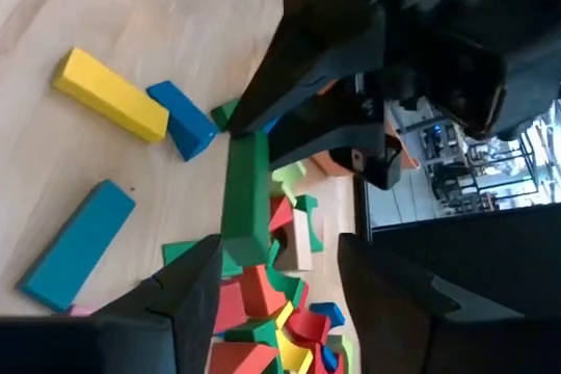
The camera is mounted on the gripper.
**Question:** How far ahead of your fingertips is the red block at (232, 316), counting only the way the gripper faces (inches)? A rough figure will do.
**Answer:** 3

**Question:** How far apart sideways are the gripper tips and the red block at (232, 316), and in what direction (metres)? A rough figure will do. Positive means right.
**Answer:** -0.02

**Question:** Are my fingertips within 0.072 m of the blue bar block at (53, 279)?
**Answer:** no

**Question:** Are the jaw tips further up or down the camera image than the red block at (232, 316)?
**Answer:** up

